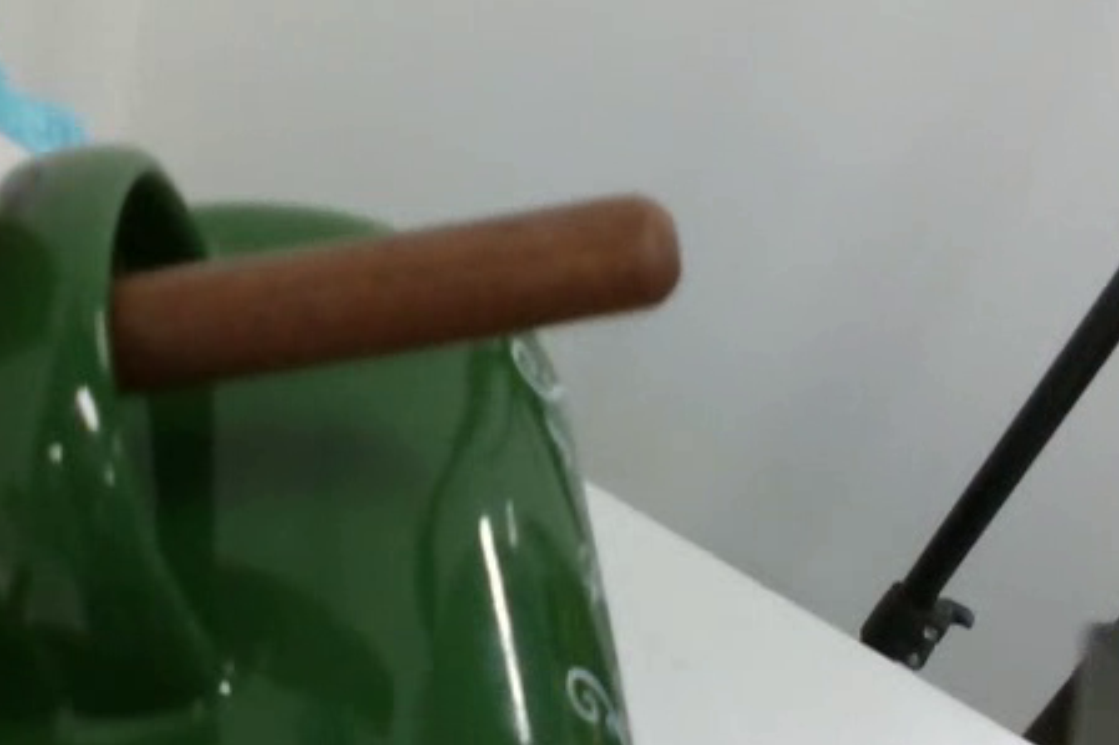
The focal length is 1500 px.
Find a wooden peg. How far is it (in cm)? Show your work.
Pixel: (390, 287)
Edge pixels: (113, 337), (677, 247)
Size in pixels = √((677 - 113)² + (337 - 247)²) = 571 px
Real size ≈ 4.5 cm
Distance = focal length × real size / size in pixels = 1500 × 4.5 / 571 = 11.8 cm
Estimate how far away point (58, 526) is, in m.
0.117
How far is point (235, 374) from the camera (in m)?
0.123
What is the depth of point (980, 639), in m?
1.017
